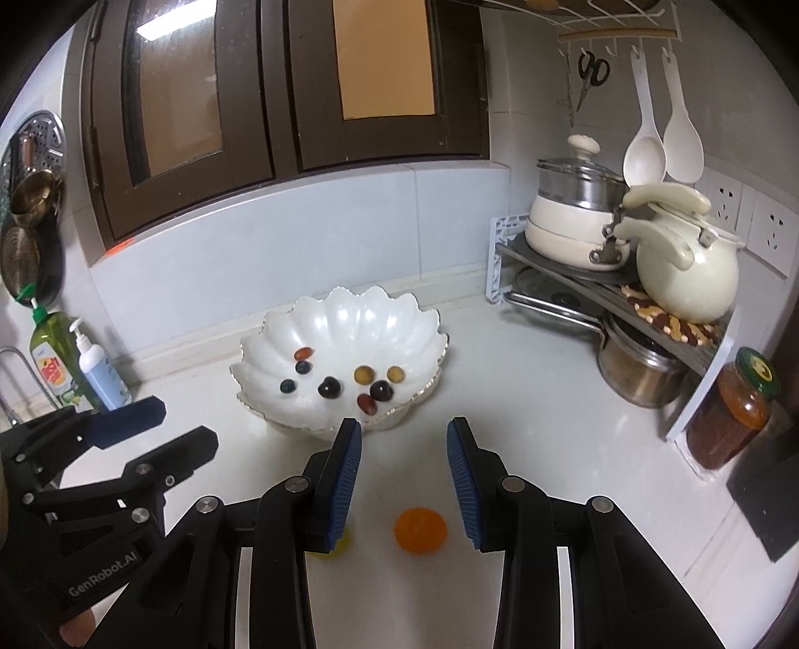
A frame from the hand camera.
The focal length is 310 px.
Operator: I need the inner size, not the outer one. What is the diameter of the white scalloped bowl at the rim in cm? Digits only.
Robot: 26.6
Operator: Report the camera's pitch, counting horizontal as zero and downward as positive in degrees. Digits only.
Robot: 34
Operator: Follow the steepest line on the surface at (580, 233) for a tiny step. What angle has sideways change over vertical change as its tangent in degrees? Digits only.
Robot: 15
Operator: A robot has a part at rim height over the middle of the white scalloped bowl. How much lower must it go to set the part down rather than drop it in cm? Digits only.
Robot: 5.9
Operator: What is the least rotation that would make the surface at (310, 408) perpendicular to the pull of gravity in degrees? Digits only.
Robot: 3
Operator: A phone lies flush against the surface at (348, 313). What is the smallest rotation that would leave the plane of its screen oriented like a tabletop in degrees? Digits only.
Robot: 51
